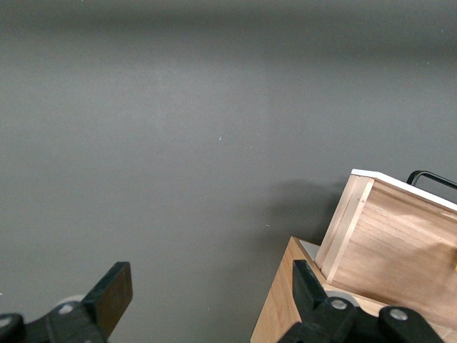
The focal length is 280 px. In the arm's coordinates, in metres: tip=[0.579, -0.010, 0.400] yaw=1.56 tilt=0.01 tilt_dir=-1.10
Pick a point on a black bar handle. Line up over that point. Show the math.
Black bar handle: pixel (416, 174)
Going straight down, the gripper lands at: (227, 186)
Offset right in the image ~ 0.294 m
Offset up in the image ~ 0.033 m
Image right, in the arm's axes = (cos(yaw), sin(yaw)) = (cos(1.56), sin(1.56)) = (0.011, 1.000)
Image up, in the arm's axes = (-sin(yaw), cos(yaw)) = (-1.000, 0.011)
Move = offset right * image right + offset up * image up = 0.294 * (0.011, 1.000) + 0.033 * (-1.000, 0.011) = (-0.030, 0.294) m
Target = tip + move = (0.579, -0.010) + (-0.030, 0.294) = (0.549, 0.284) m
Length of the move = sqrt((-0.030)**2 + 0.294**2) = 0.296 m
Lined up already (within 0.02 m)? 0.296 >= 0.02, so no
